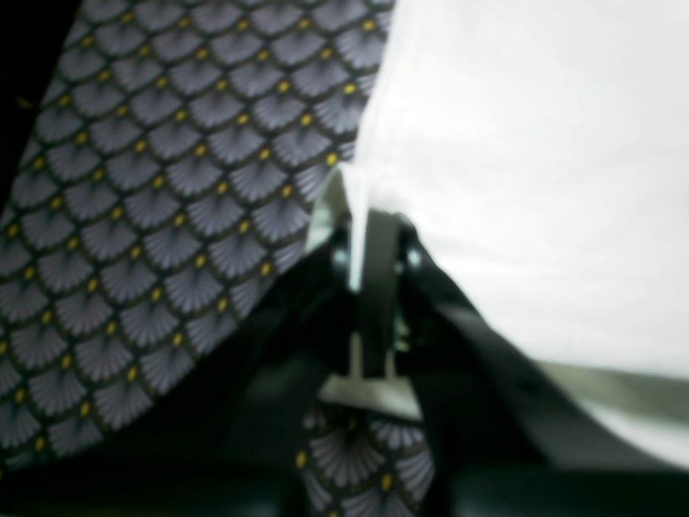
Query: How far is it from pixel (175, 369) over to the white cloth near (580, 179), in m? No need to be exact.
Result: Roughly 0.21 m.
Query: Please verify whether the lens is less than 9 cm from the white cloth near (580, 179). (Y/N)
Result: N.
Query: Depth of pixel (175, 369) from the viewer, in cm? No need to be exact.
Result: Maybe 20 cm.
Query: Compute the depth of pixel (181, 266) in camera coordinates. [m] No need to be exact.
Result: It's roughly 0.21 m from the lens.
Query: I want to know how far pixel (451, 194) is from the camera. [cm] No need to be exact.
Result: Around 18 cm.
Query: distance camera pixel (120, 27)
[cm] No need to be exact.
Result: Maybe 26 cm.
